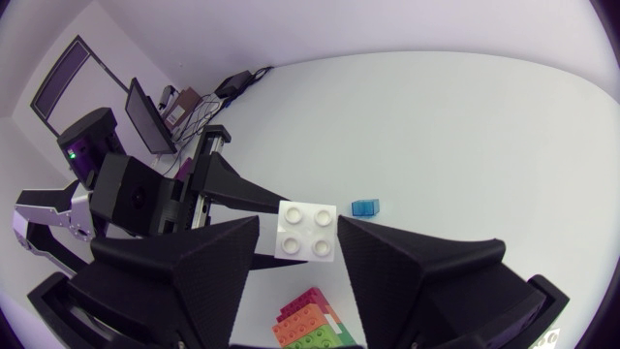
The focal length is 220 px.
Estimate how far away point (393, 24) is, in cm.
45.4
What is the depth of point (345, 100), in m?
0.496
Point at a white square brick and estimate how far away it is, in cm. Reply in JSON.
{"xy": [306, 219], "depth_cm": 11.5}
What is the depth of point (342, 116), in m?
0.466
